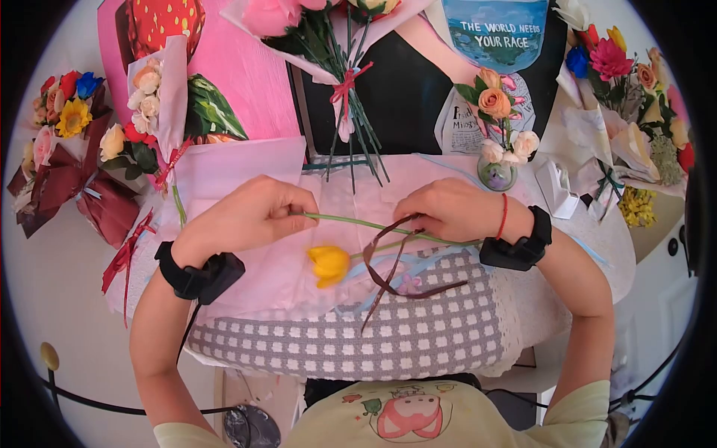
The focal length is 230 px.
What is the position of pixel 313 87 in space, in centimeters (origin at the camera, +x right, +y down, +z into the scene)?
(-6.5, -21.1, 32.3)

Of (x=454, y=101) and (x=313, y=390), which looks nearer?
(x=454, y=101)

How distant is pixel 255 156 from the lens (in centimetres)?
34.5

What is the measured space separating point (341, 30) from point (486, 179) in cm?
31.8

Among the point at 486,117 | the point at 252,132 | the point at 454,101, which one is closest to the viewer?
the point at 486,117

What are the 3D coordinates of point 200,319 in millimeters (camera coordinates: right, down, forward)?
(-211, 138, 243)

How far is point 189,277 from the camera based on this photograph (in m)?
0.160

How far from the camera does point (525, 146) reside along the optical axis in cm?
24.4

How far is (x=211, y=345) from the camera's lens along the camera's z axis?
8.81 inches

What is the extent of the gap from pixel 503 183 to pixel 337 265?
30.2 centimetres

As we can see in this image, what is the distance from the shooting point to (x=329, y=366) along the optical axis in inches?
8.37

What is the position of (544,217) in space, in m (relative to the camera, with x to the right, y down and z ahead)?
(0.196, -0.002, 0.176)

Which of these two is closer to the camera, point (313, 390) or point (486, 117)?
point (486, 117)

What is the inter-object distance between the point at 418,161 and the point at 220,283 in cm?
34.5

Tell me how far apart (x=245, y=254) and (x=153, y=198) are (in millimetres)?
402

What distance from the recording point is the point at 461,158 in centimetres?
38.7

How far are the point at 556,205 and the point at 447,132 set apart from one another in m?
0.244

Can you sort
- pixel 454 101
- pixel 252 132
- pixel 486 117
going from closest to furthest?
pixel 486 117
pixel 454 101
pixel 252 132

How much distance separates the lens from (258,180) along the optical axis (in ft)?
0.639

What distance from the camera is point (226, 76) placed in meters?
0.266

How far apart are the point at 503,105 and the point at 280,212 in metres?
0.296

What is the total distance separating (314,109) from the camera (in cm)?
34.7
